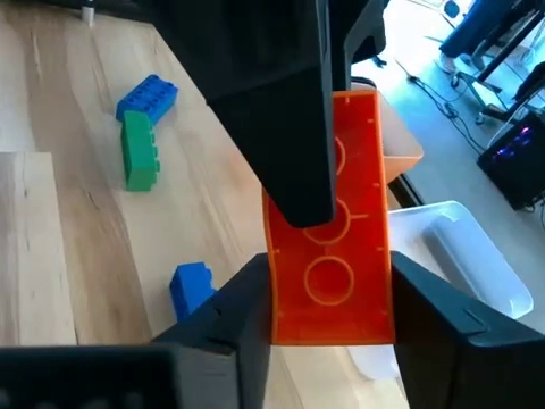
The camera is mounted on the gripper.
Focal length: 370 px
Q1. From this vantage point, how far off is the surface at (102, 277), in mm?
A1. About 262 millimetres.

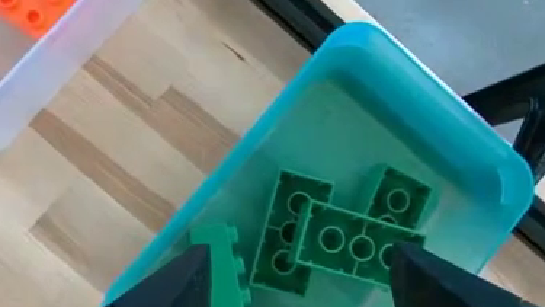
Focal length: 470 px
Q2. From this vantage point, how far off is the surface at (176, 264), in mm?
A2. About 93 millimetres.

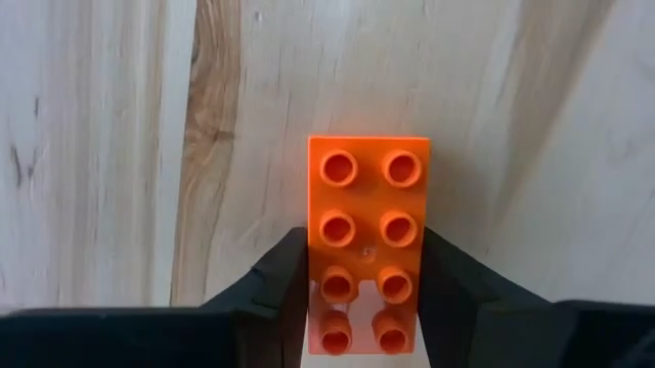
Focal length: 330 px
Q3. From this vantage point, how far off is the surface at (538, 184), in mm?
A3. About 101 millimetres.

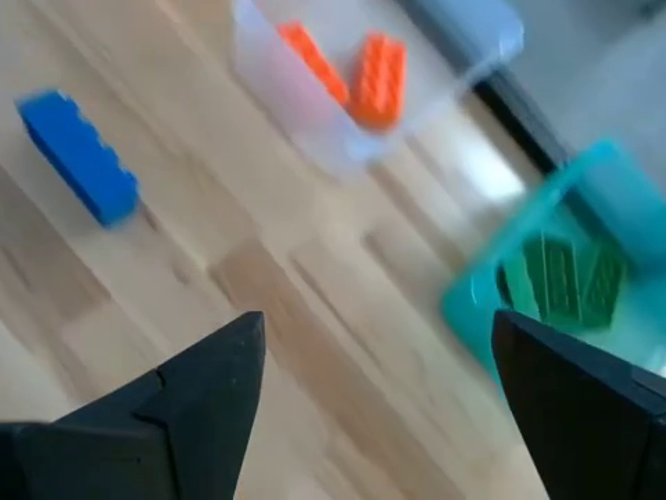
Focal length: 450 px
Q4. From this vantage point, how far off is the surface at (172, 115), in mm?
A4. About 276 millimetres.

